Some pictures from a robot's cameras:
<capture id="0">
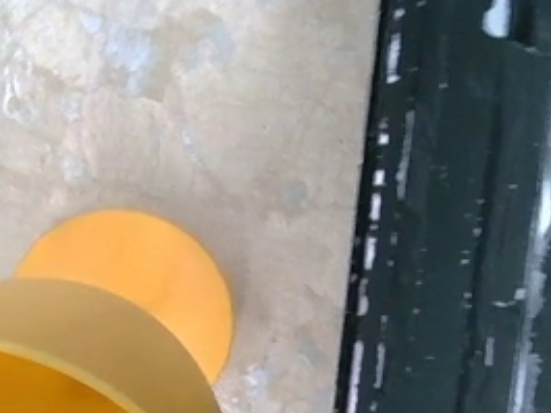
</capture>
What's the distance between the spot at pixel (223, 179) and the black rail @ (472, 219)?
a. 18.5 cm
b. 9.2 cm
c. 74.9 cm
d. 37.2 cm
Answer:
b
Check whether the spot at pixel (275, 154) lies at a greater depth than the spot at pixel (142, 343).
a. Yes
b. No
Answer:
a
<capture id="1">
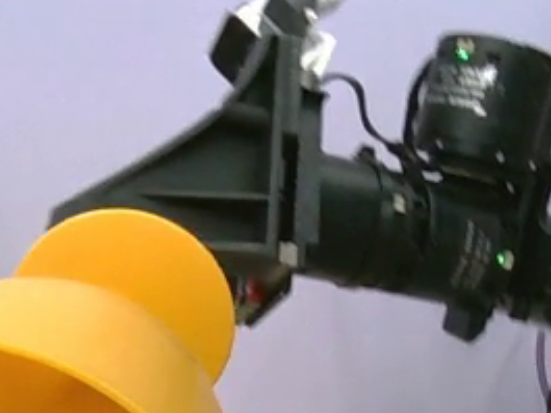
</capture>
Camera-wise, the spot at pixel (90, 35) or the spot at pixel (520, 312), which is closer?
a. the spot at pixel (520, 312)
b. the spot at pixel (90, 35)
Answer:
a
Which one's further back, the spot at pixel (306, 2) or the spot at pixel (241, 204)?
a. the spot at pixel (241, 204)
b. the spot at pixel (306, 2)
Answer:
b
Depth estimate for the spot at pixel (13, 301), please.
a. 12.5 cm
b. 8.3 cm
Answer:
a
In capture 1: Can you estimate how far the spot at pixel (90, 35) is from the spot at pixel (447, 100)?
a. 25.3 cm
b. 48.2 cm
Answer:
b
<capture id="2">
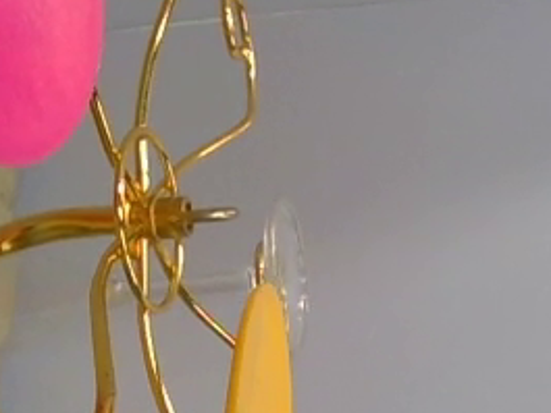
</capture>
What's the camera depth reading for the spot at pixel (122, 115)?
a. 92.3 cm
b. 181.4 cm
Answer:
a
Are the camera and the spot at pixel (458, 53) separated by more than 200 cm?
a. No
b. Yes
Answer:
a
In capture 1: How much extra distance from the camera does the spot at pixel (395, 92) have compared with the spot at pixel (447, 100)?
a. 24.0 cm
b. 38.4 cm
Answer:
b
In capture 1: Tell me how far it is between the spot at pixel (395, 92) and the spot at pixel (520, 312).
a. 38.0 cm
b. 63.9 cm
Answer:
a
